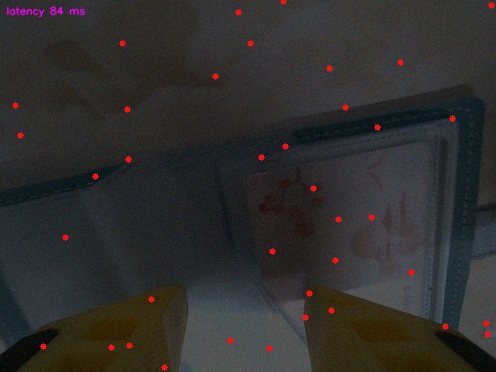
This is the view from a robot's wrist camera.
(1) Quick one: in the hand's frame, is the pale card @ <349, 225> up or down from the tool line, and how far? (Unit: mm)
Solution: 19 up
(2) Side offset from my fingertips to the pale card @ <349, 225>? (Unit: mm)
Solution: 33 to the right
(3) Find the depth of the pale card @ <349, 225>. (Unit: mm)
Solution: 96
